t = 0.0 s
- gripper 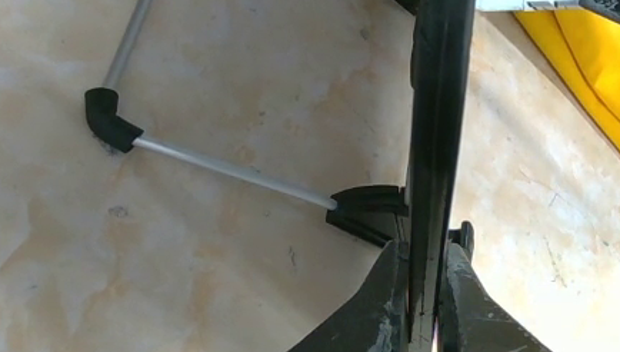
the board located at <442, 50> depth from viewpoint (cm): 9.5
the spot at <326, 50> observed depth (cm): 31.6
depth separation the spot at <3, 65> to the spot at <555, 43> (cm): 17.7
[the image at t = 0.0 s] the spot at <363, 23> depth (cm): 33.9
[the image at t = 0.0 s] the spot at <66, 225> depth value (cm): 22.4
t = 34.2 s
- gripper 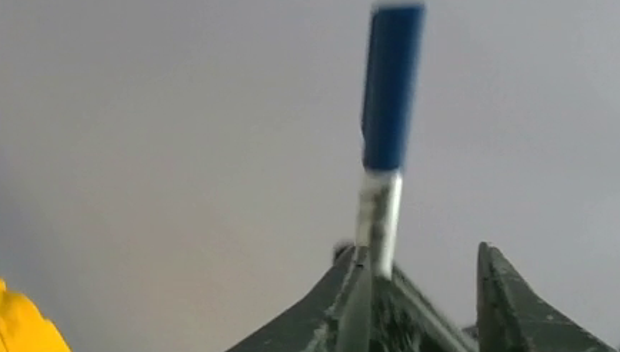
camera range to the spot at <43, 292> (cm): 88.1
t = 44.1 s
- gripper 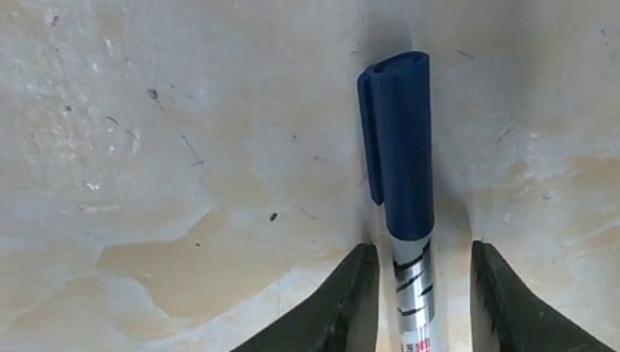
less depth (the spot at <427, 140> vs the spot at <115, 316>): spot at <427, 140>
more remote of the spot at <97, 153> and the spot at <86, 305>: spot at <86, 305>
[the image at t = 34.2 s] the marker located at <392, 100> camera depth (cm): 14.5
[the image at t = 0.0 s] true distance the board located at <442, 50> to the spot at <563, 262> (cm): 29.4
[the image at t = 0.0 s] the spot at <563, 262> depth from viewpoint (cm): 34.8
